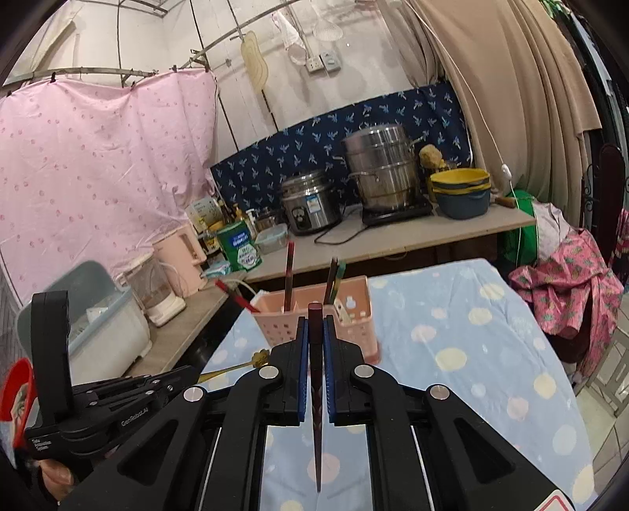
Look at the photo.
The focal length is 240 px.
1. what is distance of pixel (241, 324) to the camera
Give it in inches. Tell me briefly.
From the viewpoint of this photo, pixel (241, 324) is 24in away.
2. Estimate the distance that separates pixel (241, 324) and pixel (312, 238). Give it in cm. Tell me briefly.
The 3D distance between pixel (241, 324) and pixel (312, 238) comes to 54cm.
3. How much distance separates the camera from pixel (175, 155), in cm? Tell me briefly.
Looking through the camera, pixel (175, 155) is about 103cm away.
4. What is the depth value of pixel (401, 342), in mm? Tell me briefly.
From where the picture was taken, pixel (401, 342) is about 410mm away.
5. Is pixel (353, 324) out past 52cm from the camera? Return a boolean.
false
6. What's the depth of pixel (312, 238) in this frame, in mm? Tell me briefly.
The camera sees pixel (312, 238) at a depth of 1044mm.
